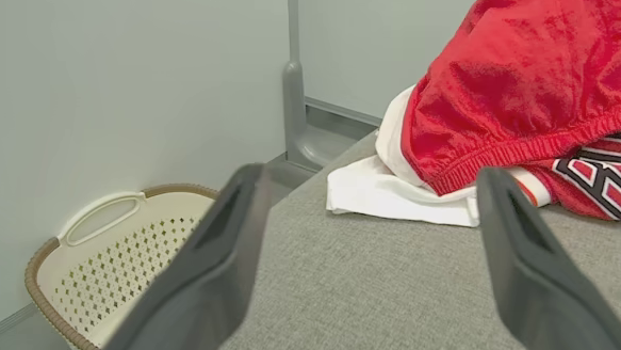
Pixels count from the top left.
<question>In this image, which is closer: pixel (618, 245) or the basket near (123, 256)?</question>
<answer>pixel (618, 245)</answer>
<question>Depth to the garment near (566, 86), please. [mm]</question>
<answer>307 mm</answer>
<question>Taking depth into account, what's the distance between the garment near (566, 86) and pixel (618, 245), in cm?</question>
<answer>10.0 cm</answer>
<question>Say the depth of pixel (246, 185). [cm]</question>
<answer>9.7 cm</answer>
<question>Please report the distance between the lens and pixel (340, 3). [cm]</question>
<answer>99.0 cm</answer>
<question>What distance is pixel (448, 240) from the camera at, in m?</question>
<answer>0.306 m</answer>
